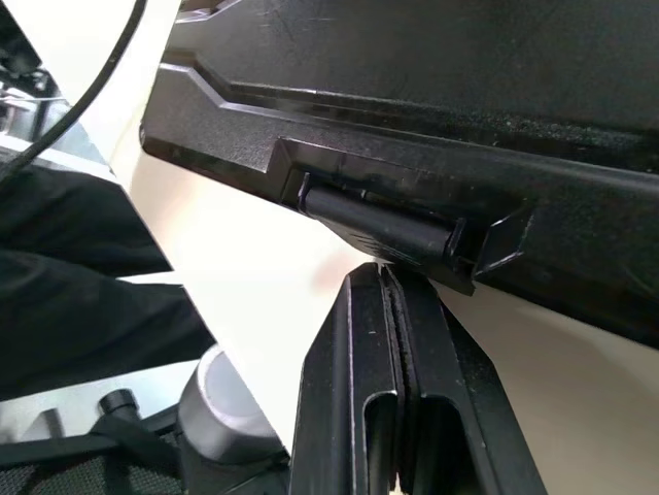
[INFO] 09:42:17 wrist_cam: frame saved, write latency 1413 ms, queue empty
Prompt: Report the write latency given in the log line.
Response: 1413 ms

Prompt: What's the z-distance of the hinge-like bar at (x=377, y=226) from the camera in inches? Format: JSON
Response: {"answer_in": 2.7}

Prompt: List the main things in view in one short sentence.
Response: A black plastic case with a latch, a pale tabletop, black gripper fingers, a dark cable and someone's dark-clothed legs are in view.

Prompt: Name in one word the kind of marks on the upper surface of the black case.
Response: Scratches

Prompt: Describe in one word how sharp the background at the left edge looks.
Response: Blurry

